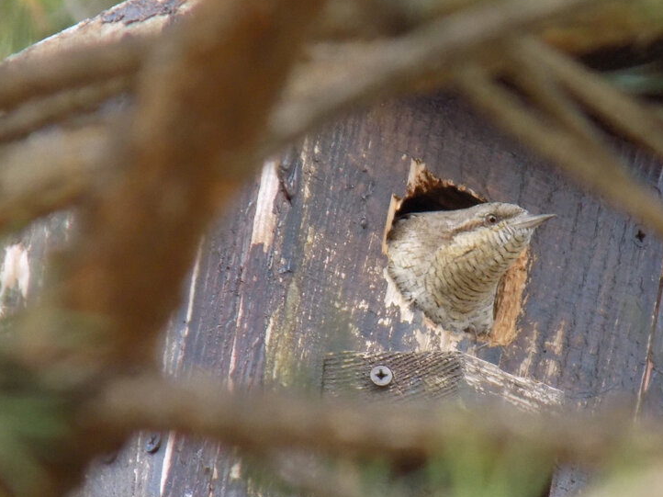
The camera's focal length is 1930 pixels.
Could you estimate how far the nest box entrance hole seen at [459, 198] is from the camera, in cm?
70.0
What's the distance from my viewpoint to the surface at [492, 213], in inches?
26.6
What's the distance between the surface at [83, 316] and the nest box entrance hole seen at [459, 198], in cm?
31.2
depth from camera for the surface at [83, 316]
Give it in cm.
40.2
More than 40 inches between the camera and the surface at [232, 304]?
Nope.
